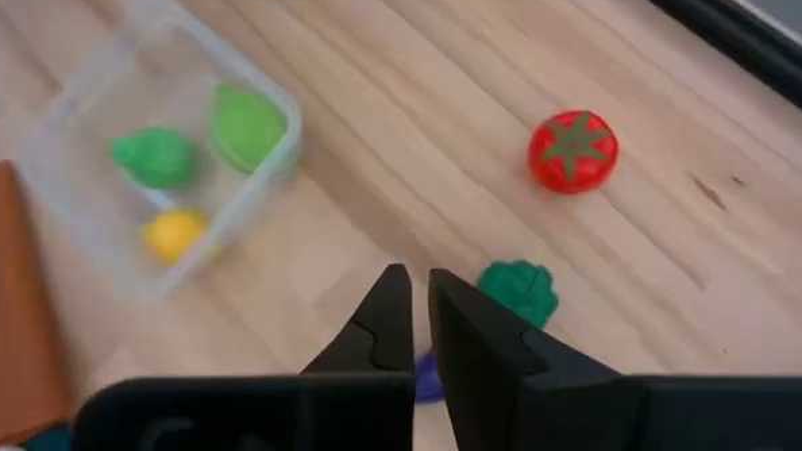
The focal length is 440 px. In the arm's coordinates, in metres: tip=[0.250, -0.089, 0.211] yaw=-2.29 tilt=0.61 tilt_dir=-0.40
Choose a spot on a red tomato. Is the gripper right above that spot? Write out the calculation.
Red tomato: at (575, 145)
Spot straight below the gripper: (448, 302)
Gap right in the image ≈ 0.084 m
Gap up in the image ≈ 0.096 m
Image right, in the arm's axes = (cos(yaw), sin(yaw)) = (cos(-2.29), sin(-2.29)) = (-0.659, -0.752)
Image up, in the arm's axes = (-sin(yaw), cos(yaw)) = (0.752, -0.659)
Move = gap right * image right + gap up * image up = 0.084 * (-0.659, -0.752) + 0.096 * (0.752, -0.659) = (0.017, -0.126) m
Goal = tip + move = (0.250, -0.089) + (0.017, -0.126) = (0.267, -0.215) m
Distance to move = sqrt(0.017^2 + (-0.126)^2) = 0.127 m
Lined up (within 0.02 m)? 0.127 >= 0.02, so no
